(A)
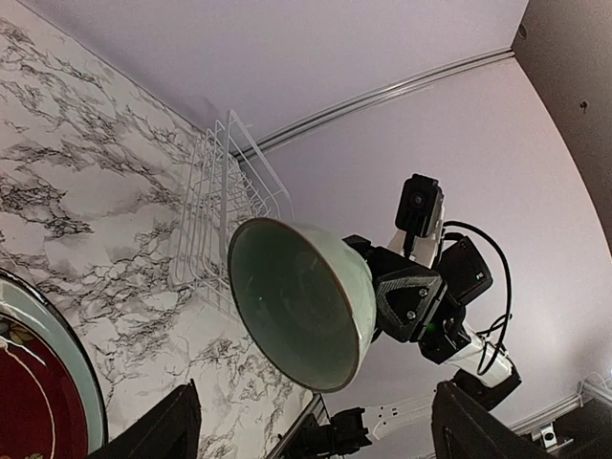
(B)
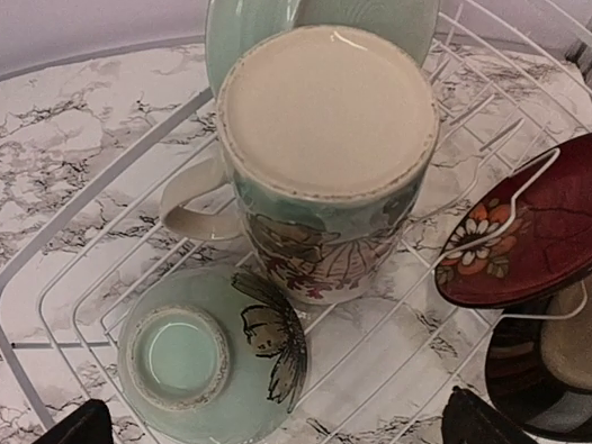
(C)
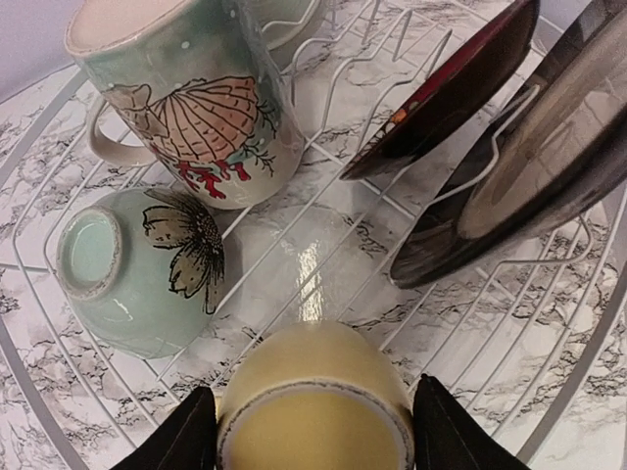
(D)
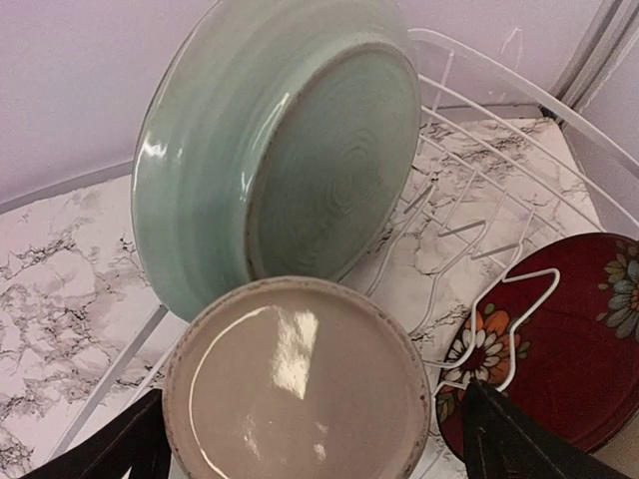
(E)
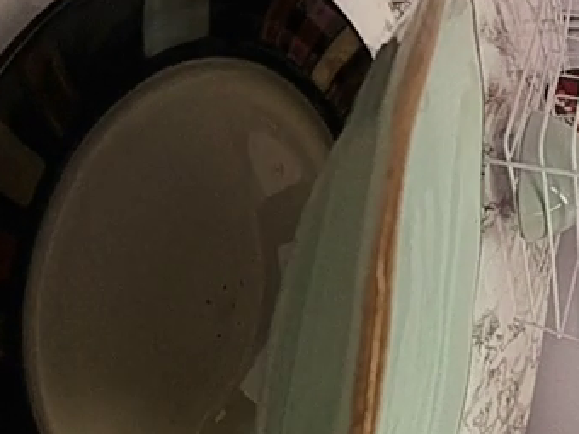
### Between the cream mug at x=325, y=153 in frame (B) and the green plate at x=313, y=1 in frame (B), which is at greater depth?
The green plate is further.

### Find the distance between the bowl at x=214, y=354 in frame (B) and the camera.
Close to 6.8 in.

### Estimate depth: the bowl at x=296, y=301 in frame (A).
The camera is 9.0 in from the bowl at x=296, y=301 in frame (A).

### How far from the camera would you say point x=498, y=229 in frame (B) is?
I'd say 9.5 in.

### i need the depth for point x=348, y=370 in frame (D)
It's about 3.3 in away.

